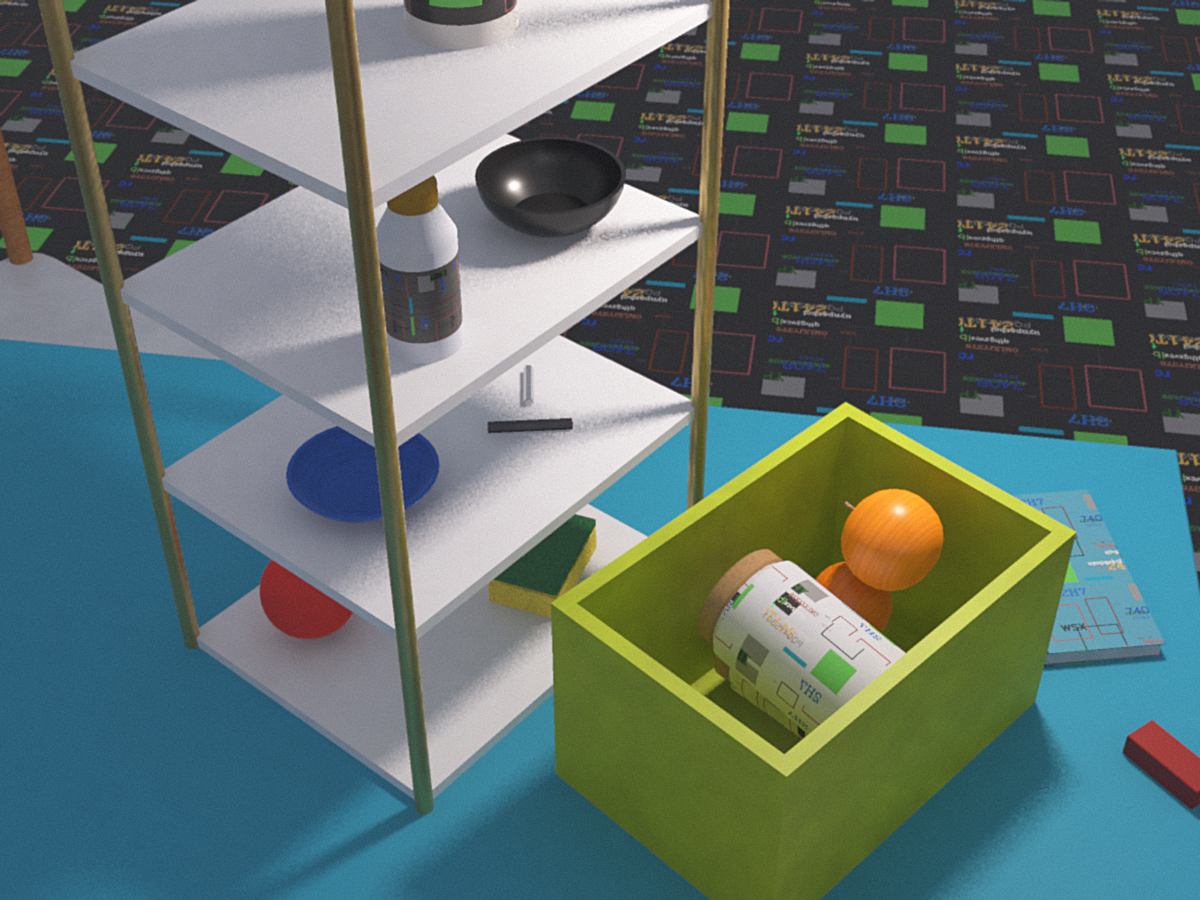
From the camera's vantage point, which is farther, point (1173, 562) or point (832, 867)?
point (1173, 562)

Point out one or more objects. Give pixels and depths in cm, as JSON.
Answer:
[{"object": "bowl", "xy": [350, 475], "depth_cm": 118.2}]

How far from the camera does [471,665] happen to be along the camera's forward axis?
1.26m

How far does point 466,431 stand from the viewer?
1226 millimetres

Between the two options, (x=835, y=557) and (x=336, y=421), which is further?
(x=835, y=557)

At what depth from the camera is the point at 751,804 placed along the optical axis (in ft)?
3.35

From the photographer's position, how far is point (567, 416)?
1.24m

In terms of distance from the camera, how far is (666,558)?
114.6 cm

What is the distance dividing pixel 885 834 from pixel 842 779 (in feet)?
0.42

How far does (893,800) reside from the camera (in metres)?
1.13

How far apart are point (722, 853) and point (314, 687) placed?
34.7 cm

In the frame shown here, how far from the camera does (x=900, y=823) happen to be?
3.807 ft

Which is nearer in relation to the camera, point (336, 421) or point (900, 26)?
point (336, 421)

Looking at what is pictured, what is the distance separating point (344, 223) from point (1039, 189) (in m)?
2.15

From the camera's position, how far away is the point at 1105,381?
2600 mm

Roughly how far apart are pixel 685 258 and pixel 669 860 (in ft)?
6.03

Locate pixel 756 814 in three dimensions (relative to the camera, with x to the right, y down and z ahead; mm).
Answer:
(95, 221, 1024)

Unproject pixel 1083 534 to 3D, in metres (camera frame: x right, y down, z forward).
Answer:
(0.392, 0.069, 1.369)
